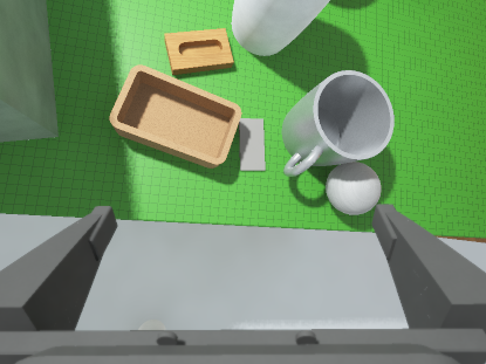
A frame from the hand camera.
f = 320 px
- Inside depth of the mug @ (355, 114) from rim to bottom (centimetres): 10
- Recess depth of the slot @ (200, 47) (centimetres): 1
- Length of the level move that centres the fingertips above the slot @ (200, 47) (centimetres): 19
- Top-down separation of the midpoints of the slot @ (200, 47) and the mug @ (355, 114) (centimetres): 18
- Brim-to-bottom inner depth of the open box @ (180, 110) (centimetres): 4
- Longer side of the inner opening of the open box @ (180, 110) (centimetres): 11
